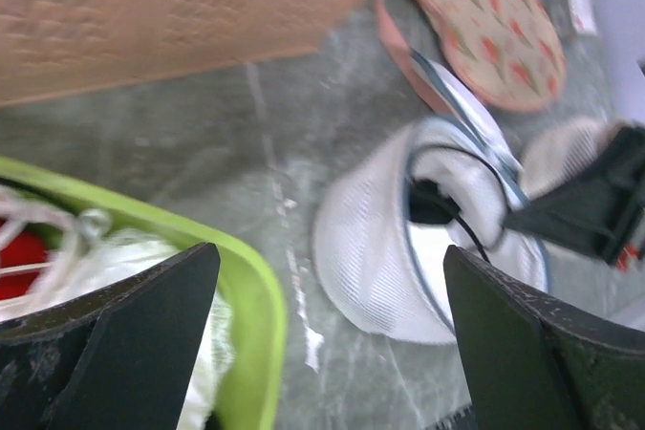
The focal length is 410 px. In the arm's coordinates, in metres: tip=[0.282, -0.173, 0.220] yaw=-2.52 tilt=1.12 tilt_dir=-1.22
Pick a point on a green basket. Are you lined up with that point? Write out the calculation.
Green basket: at (247, 287)
Spot straight below the gripper: (234, 259)
Error right in the image: about 0.018 m
Error up in the image: about -0.019 m
Image right, in the arm's axes = (cos(yaw), sin(yaw)) = (cos(-2.52), sin(-2.52)) = (-0.813, -0.582)
Image up, in the arm's axes = (-sin(yaw), cos(yaw)) = (0.582, -0.813)
Move = error right * image right + error up * image up = 0.018 * (-0.813, -0.582) + (-0.019) * (0.582, -0.813) = (-0.026, 0.005) m
Goal = tip + move = (0.282, -0.173) + (-0.026, 0.005) = (0.256, -0.168) m
Length of the move = sqrt((-0.026)^2 + 0.005^2) = 0.026 m
Lined up (within 0.02 m)? 0.026 >= 0.02, so no
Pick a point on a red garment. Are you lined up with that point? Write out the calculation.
Red garment: at (25, 250)
Spot straight below the gripper: (234, 259)
Error right in the image: about -0.114 m
Error up in the image: about 0.002 m
Image right, in the arm's axes = (cos(yaw), sin(yaw)) = (cos(-2.52), sin(-2.52)) = (-0.813, -0.582)
Image up, in the arm's axes = (-sin(yaw), cos(yaw)) = (0.582, -0.813)
Move = error right * image right + error up * image up = -0.114 * (-0.813, -0.582) + 0.002 * (0.582, -0.813) = (0.094, 0.065) m
Goal = tip + move = (0.282, -0.173) + (0.094, 0.065) = (0.376, -0.108) m
Length of the move = sqrt(0.094^2 + 0.065^2) = 0.114 m
Lined up (within 0.02 m)? 0.114 >= 0.02, so no
